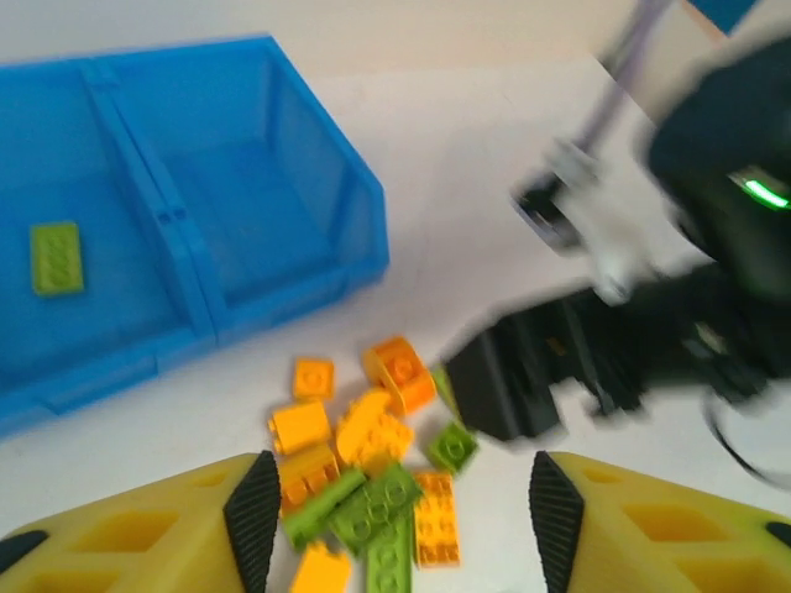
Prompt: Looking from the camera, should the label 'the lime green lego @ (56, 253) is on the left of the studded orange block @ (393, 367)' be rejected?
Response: No

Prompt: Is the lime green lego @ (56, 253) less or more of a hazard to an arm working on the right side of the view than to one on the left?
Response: Less

